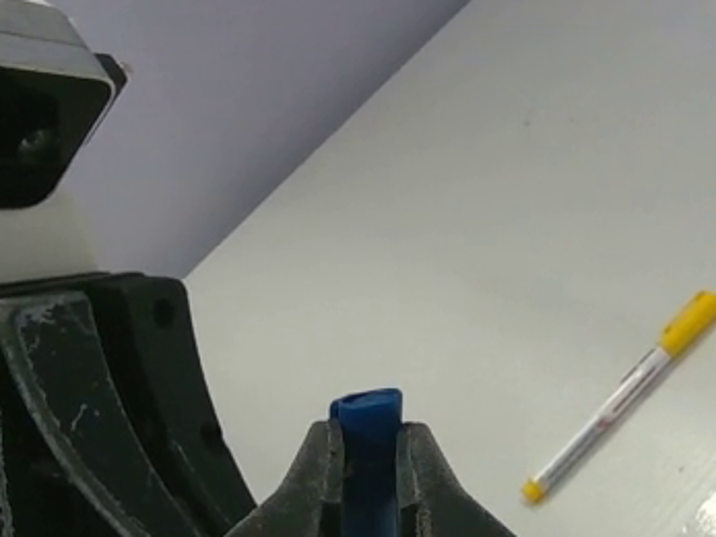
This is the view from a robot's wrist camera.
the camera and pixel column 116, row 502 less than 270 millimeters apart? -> yes
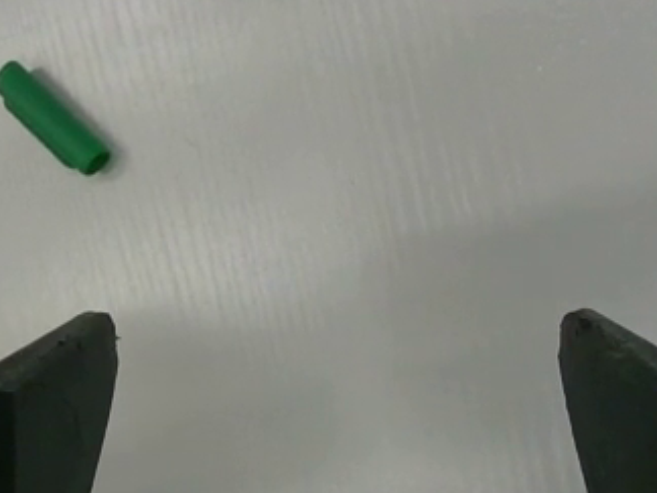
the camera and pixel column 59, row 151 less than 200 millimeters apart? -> no
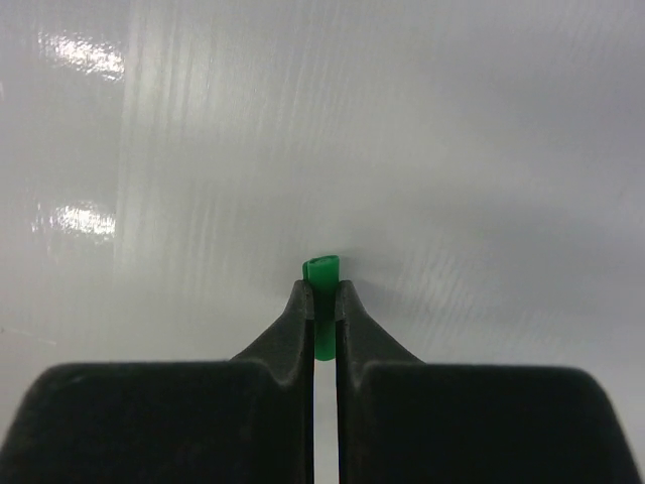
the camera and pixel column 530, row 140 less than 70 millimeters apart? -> no
